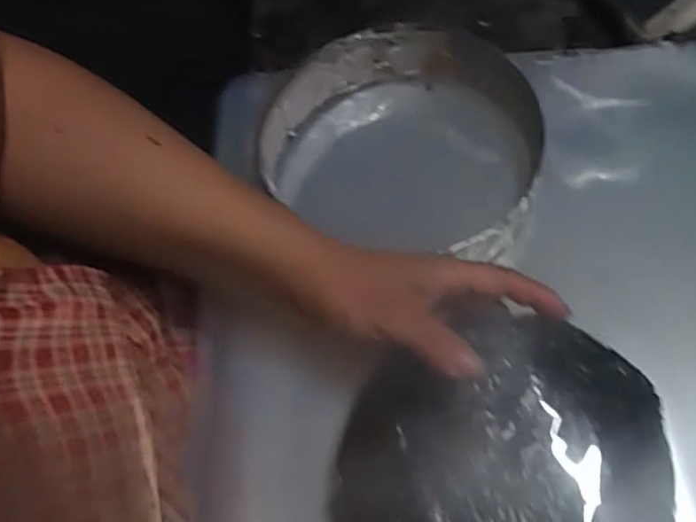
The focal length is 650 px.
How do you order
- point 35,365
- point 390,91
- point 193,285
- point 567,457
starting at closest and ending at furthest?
point 35,365, point 567,457, point 193,285, point 390,91

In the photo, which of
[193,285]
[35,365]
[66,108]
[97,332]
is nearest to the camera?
[35,365]

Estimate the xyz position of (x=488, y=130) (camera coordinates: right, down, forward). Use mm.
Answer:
(113, -103, 501)

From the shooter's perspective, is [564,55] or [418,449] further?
[564,55]

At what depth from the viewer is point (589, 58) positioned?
0.499 meters

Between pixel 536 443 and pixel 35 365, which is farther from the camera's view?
pixel 536 443

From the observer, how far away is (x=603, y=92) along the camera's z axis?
1.625 ft

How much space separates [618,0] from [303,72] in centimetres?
27.6

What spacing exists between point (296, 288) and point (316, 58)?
205mm

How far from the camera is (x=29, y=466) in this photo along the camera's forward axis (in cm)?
22.0

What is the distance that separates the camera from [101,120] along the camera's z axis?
13.54 inches

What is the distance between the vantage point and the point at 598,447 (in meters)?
0.299

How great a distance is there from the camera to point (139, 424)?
272mm

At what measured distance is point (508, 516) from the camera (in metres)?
0.293

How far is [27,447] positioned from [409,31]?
0.367 m

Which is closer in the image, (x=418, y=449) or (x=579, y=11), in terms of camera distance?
(x=418, y=449)

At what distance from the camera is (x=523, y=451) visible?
0.997 ft

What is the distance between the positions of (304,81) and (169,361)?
0.211 meters

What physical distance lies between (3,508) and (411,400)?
7.20 inches

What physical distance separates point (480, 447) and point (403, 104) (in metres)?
0.301

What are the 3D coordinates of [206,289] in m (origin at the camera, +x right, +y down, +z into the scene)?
(-0.094, 0.020, 0.472)

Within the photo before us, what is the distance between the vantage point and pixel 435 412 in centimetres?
32.4

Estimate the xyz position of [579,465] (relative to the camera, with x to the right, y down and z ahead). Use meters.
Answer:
(0.111, 0.098, 0.294)
